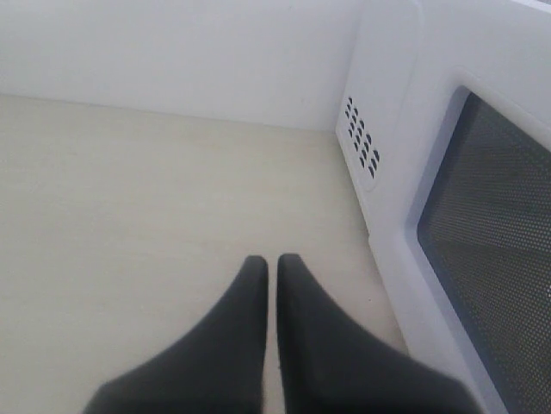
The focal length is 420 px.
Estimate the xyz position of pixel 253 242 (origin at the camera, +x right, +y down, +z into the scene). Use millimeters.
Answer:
(-20, 54, 413)

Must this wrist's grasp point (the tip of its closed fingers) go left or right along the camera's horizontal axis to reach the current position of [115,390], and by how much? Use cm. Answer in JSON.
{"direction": "left", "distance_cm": 2.2}

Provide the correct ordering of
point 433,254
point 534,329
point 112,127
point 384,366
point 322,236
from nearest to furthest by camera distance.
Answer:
point 384,366 < point 534,329 < point 433,254 < point 322,236 < point 112,127

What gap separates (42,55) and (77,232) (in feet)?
1.02

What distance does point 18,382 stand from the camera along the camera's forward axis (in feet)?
0.89

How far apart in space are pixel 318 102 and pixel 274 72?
0.08m

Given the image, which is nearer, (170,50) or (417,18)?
(417,18)

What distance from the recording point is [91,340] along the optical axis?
30.3cm

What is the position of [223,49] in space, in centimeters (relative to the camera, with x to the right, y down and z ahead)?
(-6.8, -18.5, 56.9)

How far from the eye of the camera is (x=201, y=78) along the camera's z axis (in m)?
0.59

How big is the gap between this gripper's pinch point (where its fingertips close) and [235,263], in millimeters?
271

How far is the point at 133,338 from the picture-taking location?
1.012ft

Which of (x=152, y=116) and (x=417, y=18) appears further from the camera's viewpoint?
(x=152, y=116)

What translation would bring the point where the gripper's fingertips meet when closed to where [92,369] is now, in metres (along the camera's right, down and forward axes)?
(-0.122, 0.089, 0.165)

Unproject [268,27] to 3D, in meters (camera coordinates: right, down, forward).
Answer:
(-0.008, -0.208, 0.553)

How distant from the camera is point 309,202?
486 mm

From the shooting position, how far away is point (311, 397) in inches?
2.09

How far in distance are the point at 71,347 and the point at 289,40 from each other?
436mm

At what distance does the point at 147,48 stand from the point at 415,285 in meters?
0.45

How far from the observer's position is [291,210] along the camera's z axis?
46.6cm

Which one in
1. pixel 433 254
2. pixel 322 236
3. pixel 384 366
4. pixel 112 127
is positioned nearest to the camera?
pixel 384 366

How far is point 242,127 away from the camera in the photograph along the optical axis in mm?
631

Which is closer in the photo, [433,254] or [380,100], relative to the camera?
[433,254]

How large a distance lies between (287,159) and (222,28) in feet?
0.62

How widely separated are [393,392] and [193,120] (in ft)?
1.97

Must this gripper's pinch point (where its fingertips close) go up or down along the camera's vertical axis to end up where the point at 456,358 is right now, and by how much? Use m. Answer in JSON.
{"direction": "down", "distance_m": 0.079}

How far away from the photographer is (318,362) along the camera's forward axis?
0.210ft
